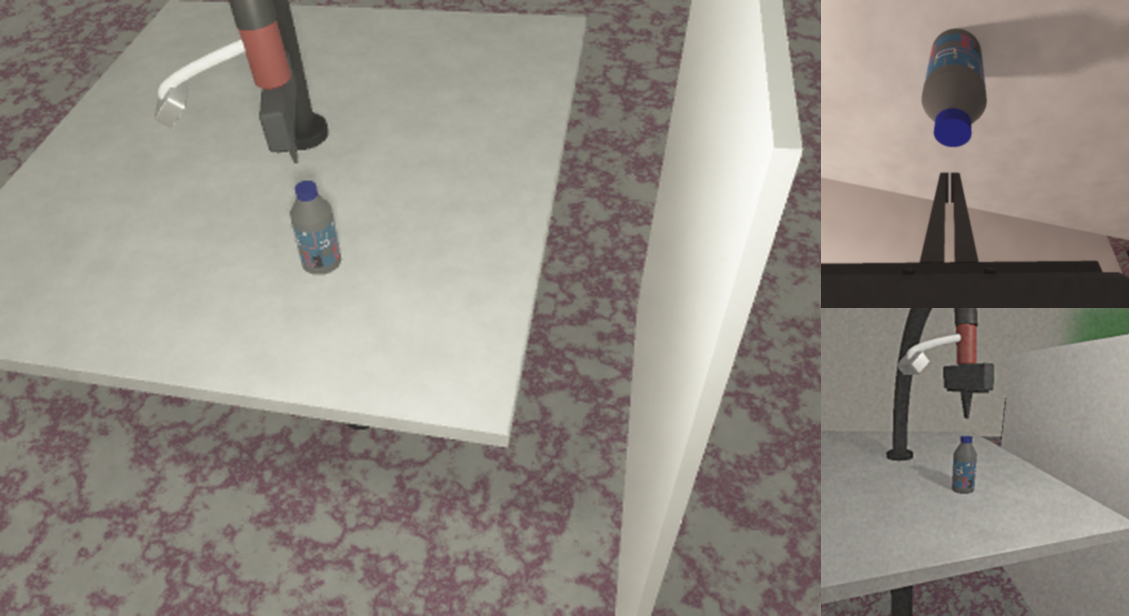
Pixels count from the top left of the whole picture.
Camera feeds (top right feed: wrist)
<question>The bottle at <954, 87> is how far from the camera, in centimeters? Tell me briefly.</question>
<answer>The bottle at <954, 87> is at a depth of 19.3 cm.</answer>
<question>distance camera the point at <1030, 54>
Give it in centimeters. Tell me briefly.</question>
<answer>The distance between the lens and the point at <1030, 54> is 28.7 cm.</answer>
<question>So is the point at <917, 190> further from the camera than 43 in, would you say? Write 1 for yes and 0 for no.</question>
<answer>0</answer>
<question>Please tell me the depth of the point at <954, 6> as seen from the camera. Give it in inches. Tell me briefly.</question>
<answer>The distance from the camera to the point at <954, 6> is 9.7 in.</answer>
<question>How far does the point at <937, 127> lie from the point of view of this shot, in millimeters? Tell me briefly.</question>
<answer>The range from the camera to the point at <937, 127> is 182 mm.</answer>
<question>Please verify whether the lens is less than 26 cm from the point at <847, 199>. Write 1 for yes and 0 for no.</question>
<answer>0</answer>
